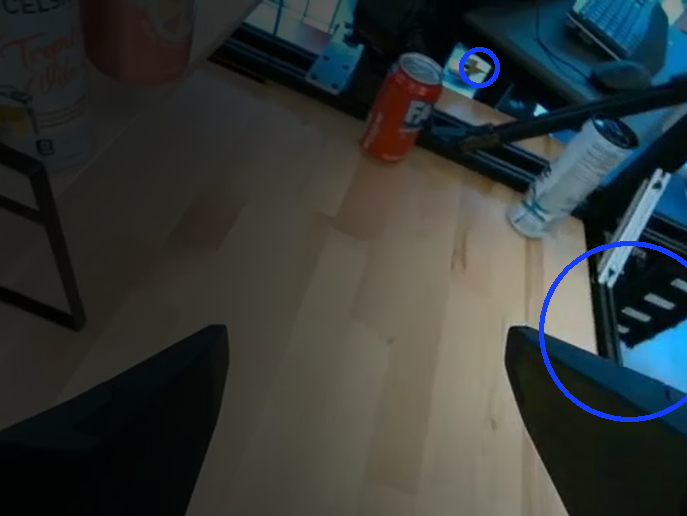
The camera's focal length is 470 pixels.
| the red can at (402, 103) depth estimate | 523mm |
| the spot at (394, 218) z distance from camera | 542mm |
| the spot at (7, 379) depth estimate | 319mm |
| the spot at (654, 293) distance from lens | 710mm |
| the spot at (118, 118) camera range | 292mm |
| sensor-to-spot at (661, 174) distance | 582mm |
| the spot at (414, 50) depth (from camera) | 549mm |
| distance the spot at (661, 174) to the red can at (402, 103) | 337mm |
